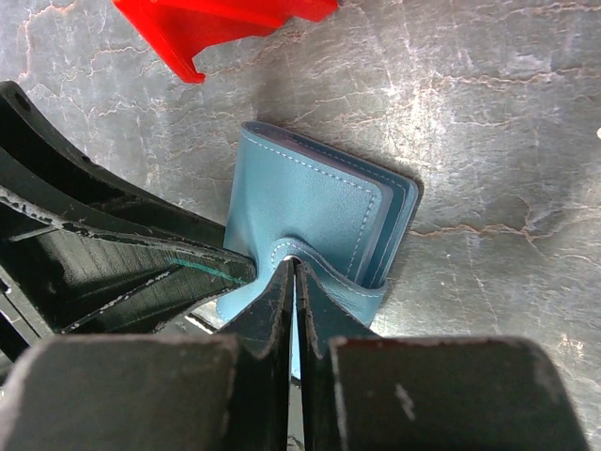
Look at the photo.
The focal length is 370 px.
which farther point (168, 79) or the snap strap at pixel (324, 264) ... point (168, 79)
Euclidean point (158, 136)–the snap strap at pixel (324, 264) ... 13.6 cm
point (466, 43) depth ... 11.5 cm
straight-line distance point (560, 29) to point (134, 313) ... 17.7 cm
